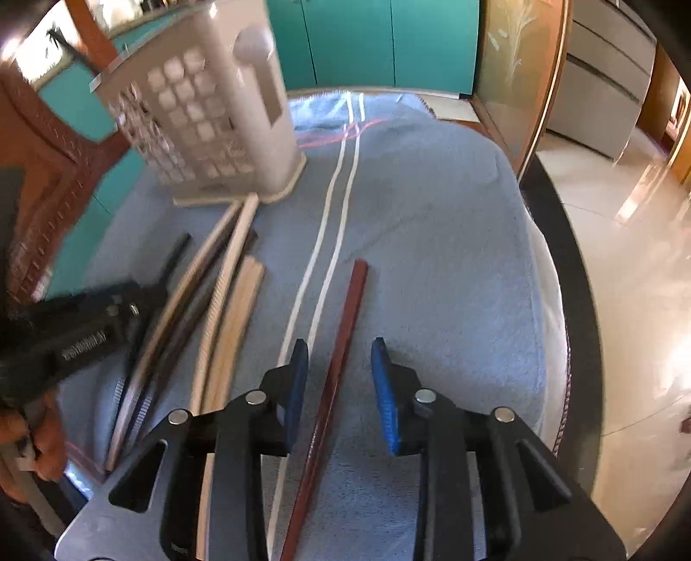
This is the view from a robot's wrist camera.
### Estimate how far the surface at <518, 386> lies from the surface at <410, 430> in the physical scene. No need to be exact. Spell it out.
Eight centimetres

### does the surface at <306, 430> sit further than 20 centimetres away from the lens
No

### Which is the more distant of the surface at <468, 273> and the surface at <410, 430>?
The surface at <468, 273>

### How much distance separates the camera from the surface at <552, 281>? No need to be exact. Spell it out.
Thirteen centimetres

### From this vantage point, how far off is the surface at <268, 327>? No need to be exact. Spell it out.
Fourteen centimetres

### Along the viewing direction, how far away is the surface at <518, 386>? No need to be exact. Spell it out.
Ten centimetres

